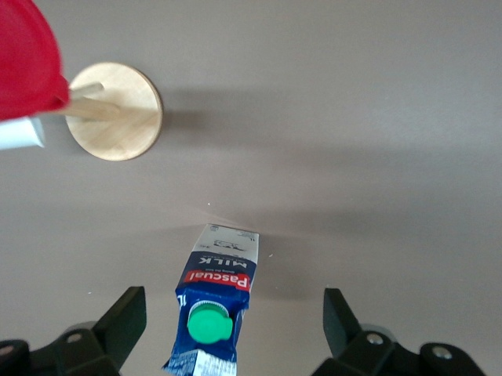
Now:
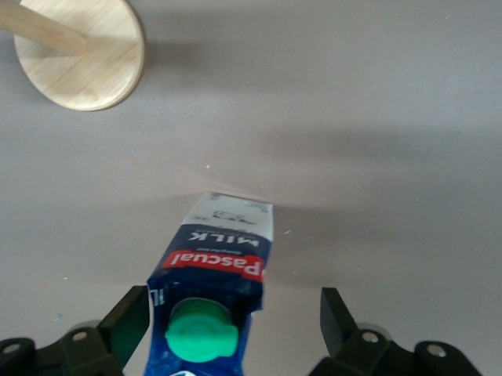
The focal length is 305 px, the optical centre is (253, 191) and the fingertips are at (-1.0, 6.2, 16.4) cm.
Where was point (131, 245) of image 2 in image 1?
[145, 265]
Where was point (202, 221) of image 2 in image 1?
[207, 248]
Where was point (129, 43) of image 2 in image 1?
[152, 112]
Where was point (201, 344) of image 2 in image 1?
[209, 330]
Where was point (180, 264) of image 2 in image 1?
[195, 279]
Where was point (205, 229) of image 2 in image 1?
[209, 255]
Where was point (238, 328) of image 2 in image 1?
[233, 320]
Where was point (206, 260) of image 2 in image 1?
[212, 277]
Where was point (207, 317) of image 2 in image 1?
[213, 313]
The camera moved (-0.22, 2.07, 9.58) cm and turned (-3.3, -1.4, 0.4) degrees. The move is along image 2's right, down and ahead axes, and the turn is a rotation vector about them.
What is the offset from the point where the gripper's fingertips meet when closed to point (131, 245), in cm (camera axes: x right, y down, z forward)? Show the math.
Match in image 1: (145, 265)
Lens distortion: small
Corrected for the turn = (145, 265) rotated by (3.3, 1.4, -0.4) degrees = (155, 247)
Parallax in x = 155 - 131 = 24 px
Pixels from centre = 155 - 253 = -98 px
Depth = (focal length * move right - pixels from centre * move ahead) / parallax = (305 * (-0.22) - (-98) * 9.58) / 24 = (-67.1 - (-938.84)) / 24 = 871.74 / 24 = 36.3 cm
Right of the camera = (x - centre x) * depth / focal length = (131 - 253) * 36.3 / 305 = -14.5 cm
Down from the camera = (y - centre y) * depth / focal length = (245 - 191) * 36.3 / 305 = 6.4 cm
From the fingertips = (right, down, depth) - fingertips = (-14.5, 6.4, 36.3) - (-1.0, 6.2, 16.4) = (-13.5, 0.2, 19.9) cm
Would the fingertips close on that exact spot? no
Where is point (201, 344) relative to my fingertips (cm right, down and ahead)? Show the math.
Match in image 1: (209, 330)
Lens distortion: small
Corrected for the turn = (209, 330) rotated by (3.3, 1.4, -0.4) degrees = (218, 309)
Parallax in y = 309 - 344 = -35 px
Pixels from centre = 309 - 191 = 118 px
Depth = (focal length * move down - pixels from centre * move ahead) / parallax = (305 * 2.07 - 118 * 9.58) / (-35) = (631.35 - 1130.44) / (-35) = -499.09 / (-35) = 14.3 cm
Right of the camera = (x - centre x) * depth / focal length = (201 - 253) * 14.3 / 305 = -2.4 cm
Down from the camera = (y - centre y) * depth / focal length = (344 - 191) * 14.3 / 305 = 7.2 cm
From the fingertips = (right, down, depth) - fingertips = (-2.4, 7.2, 14.3) - (-1.0, 6.2, 16.4) = (-1.4, 1.0, -2.1) cm
Would the fingertips close on that exact spot? yes
